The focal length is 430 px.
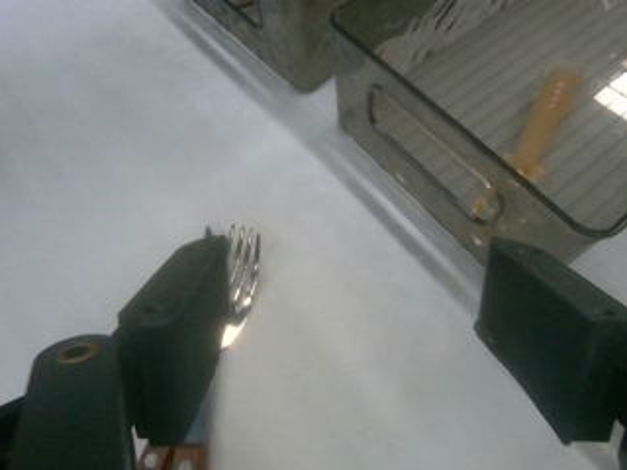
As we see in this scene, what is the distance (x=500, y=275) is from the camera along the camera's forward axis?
90 millimetres

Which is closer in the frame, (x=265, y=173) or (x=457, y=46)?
(x=265, y=173)

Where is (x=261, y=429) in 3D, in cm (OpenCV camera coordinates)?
(-2.4, 9.0, 19.7)

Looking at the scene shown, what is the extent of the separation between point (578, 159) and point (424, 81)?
4.10 inches

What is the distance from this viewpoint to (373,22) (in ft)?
0.729

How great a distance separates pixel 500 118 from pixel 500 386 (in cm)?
15.7

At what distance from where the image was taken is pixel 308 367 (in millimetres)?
208

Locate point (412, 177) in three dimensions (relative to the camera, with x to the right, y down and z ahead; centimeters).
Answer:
(5.2, -3.1, 22.5)

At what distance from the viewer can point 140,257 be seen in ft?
0.783

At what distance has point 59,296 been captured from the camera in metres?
0.233

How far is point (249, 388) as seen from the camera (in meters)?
0.205

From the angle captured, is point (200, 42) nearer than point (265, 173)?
No

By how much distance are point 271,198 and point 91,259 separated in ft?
0.352

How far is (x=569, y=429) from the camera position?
0.236ft

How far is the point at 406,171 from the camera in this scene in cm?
22.6

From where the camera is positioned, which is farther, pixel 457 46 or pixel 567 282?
pixel 457 46

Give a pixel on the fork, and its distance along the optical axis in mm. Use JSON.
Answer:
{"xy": [241, 259], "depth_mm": 233}

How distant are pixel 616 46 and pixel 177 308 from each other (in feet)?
1.087
